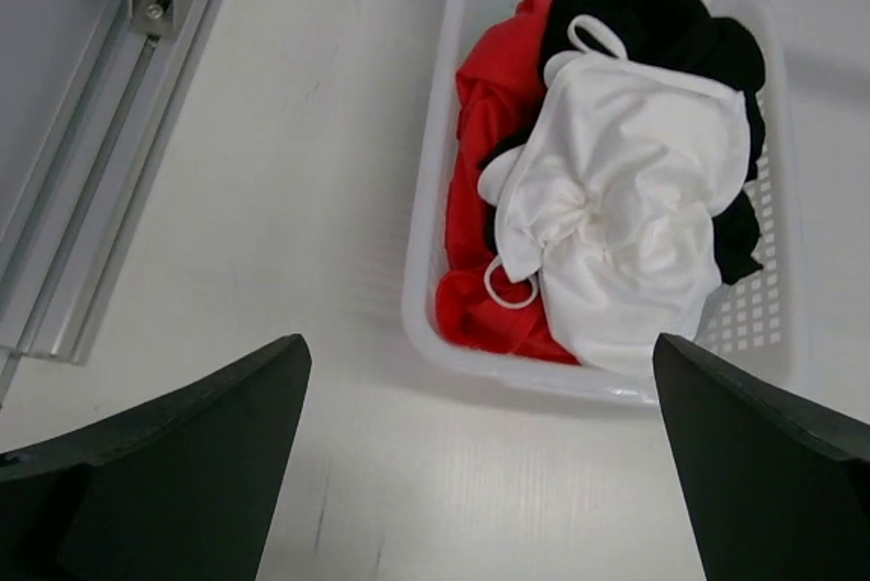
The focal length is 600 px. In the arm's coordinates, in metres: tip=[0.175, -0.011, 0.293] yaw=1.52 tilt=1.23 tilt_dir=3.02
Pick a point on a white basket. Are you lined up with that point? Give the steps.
White basket: at (754, 323)
Where the gripper would land if lowered vertically: (413, 433)
Offset right in the picture ≈ 0.230 m
Offset up in the picture ≈ 0.071 m
Picture right, in the arm's axes = (cos(yaw), sin(yaw)) = (cos(1.52), sin(1.52)) = (0.051, 0.999)
Picture up, in the arm's axes = (-sin(yaw), cos(yaw)) = (-0.999, 0.051)
Move = offset right * picture right + offset up * picture up = 0.230 * (0.051, 0.999) + 0.071 * (-0.999, 0.051) = (-0.059, 0.233) m
Goal = tip + move = (0.175, -0.011) + (-0.059, 0.233) = (0.116, 0.222) m
Length of the move = sqrt((-0.059)^2 + 0.233^2) = 0.240 m
Lined up (within 0.02 m)? 0.240 >= 0.02, so no
